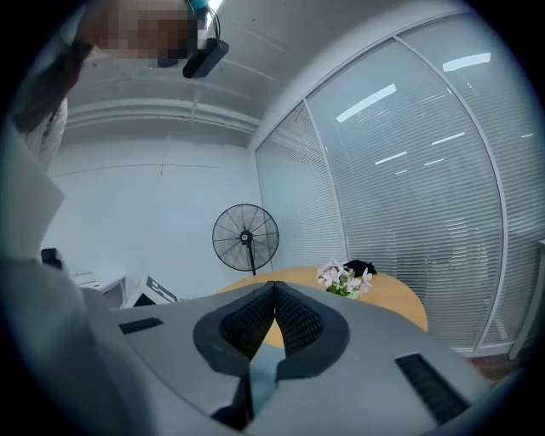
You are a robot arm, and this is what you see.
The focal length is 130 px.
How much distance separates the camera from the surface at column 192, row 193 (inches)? 62in
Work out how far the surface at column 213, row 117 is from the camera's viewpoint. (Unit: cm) 150cm
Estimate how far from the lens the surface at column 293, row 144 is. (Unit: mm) 1309mm
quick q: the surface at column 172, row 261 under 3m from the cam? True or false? true
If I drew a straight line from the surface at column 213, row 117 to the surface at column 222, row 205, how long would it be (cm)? 133cm
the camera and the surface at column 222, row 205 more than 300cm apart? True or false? false
